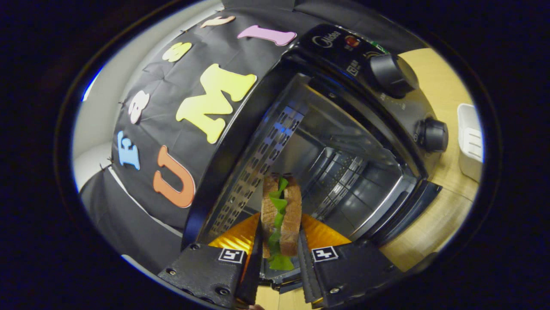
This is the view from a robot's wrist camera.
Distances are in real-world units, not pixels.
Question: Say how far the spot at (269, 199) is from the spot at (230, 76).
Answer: about 59.4 centimeters

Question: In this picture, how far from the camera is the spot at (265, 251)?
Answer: about 9.7 centimeters

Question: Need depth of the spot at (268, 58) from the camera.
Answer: about 44.3 centimeters

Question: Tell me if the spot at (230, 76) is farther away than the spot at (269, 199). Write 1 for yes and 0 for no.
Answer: 1

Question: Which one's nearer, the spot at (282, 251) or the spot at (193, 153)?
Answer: the spot at (282, 251)

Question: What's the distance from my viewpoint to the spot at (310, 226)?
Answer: about 10.0 centimeters

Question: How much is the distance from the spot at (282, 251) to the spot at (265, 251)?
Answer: about 1.6 centimeters

